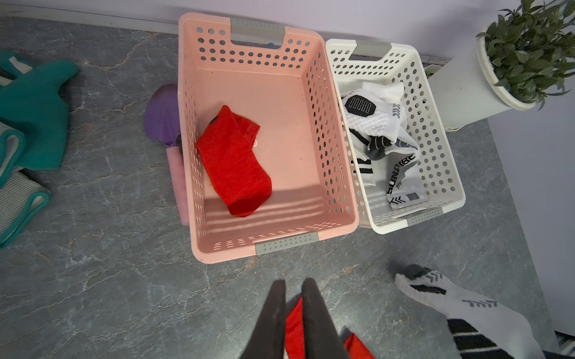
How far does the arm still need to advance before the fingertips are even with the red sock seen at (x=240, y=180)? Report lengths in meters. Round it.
0.21 m
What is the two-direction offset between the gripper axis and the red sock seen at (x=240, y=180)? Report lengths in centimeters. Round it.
7 cm left and 5 cm down
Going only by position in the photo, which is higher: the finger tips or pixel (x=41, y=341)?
the finger tips
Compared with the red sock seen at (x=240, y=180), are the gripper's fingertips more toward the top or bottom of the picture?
bottom
